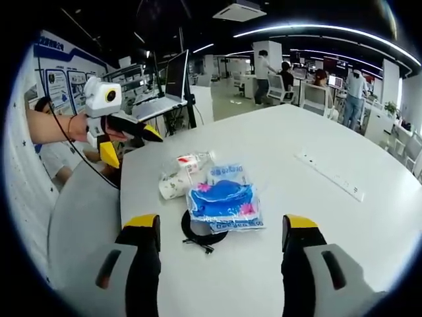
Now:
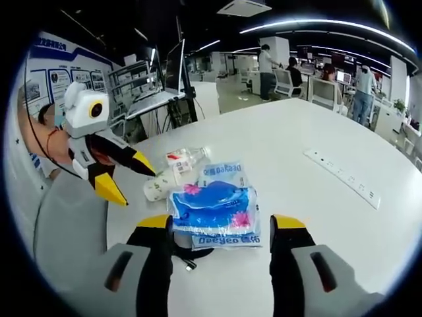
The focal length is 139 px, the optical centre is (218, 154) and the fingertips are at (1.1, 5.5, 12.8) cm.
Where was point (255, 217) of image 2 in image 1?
[258, 207]
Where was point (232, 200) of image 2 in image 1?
[239, 194]
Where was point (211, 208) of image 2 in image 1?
[223, 200]
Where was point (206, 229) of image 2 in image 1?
[221, 217]
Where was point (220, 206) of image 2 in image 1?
[231, 198]
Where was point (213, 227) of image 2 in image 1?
[227, 215]
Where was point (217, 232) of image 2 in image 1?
[230, 219]
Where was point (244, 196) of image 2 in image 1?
[249, 190]
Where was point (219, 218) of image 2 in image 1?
[230, 208]
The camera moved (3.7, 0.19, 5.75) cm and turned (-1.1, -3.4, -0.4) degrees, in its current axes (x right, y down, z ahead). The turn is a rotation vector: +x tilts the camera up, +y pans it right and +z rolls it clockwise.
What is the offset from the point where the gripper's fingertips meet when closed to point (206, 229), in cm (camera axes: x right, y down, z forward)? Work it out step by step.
In image 1: (221, 217)
Lens distortion: noticeable, but triangulation still works here
Corrected for the turn = (221, 217) rotated by (1.1, 3.4, 0.4) degrees = (229, 214)
Disparity in x = 229 - 206 = 23 px
Pixels from centre = 229 - 218 = 11 px
Depth = (focal length × move right - pixels from centre × move ahead) / disparity = (139 × 3.7 - 11 × 5.75) / 23 = (514.3 - 63.25) / 23 = 451.05 / 23 = 19.6 cm
Right of the camera ≈ -1.8 cm
Down from the camera ≈ 11.9 cm
Offset = (right, down, depth) - fingertips = (-1.8, 11.9, 19.6) - (1.1, 5.5, 12.8) = (-2.9, 6.4, 6.8) cm
Between the fingers? no
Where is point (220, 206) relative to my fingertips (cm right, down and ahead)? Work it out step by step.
In image 1: (231, 198)
Lens distortion: small
Corrected for the turn = (231, 198) rotated by (1.1, 3.4, 0.4) degrees = (239, 196)
Disparity in x = 239 - 220 = 19 px
Pixels from centre = 239 - 218 = 21 px
Depth = (focal length × move right - pixels from centre × move ahead) / disparity = (139 × 3.7 - 21 × 5.75) / 19 = (514.3 - 120.75) / 19 = 393.55 / 19 = 20.7 cm
Right of the camera ≈ 0.4 cm
Down from the camera ≈ 8.2 cm
Offset = (right, down, depth) - fingertips = (0.4, 8.2, 20.7) - (1.1, 5.5, 12.8) = (-0.7, 2.7, 7.9) cm
Between the fingers? no
